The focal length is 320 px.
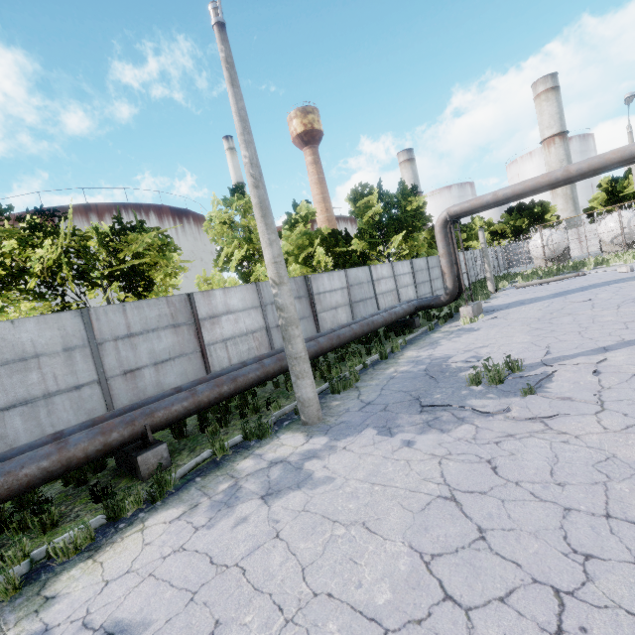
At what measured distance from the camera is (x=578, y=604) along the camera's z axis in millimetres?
2424

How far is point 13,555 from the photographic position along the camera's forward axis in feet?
13.8

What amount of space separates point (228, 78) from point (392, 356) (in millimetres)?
9111

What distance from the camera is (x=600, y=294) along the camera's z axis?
45.6 feet

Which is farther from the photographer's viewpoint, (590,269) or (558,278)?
(590,269)

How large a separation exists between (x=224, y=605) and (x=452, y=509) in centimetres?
259

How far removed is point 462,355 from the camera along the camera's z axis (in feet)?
31.2

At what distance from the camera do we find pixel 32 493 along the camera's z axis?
6113 millimetres

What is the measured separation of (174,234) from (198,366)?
73.6 metres

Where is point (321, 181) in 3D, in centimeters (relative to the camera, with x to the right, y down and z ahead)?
(100, -3051, 7100)

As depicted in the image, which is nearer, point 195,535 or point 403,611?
point 403,611

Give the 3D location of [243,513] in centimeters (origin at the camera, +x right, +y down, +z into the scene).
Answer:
(-103, 274, 445)

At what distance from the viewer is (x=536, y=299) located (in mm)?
16406

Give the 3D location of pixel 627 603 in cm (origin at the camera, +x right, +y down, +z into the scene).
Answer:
(230, 213, 236)

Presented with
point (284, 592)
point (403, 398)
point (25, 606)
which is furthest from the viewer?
point (403, 398)

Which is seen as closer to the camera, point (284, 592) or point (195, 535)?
point (284, 592)

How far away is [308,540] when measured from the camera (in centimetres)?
369

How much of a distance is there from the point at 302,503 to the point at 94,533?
10.7ft

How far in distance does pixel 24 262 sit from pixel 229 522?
1026 cm

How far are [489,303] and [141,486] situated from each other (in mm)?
18981

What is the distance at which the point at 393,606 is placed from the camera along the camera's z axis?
2.72m

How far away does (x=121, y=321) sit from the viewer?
8711 mm

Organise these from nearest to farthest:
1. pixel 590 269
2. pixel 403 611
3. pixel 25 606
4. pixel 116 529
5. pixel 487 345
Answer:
pixel 403 611
pixel 25 606
pixel 116 529
pixel 487 345
pixel 590 269
